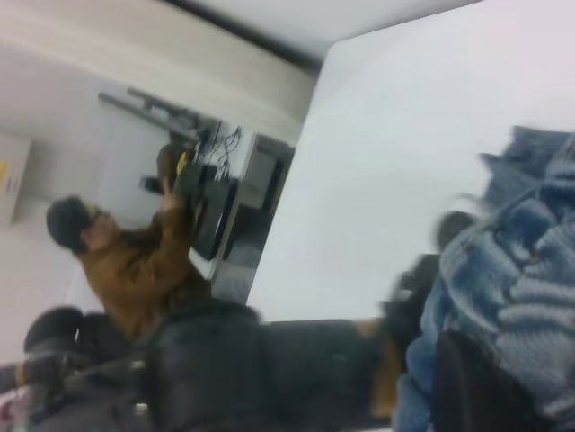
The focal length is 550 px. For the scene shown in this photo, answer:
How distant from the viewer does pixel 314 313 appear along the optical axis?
771 mm

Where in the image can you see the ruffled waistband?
(530,261)

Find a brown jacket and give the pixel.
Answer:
(126, 261)
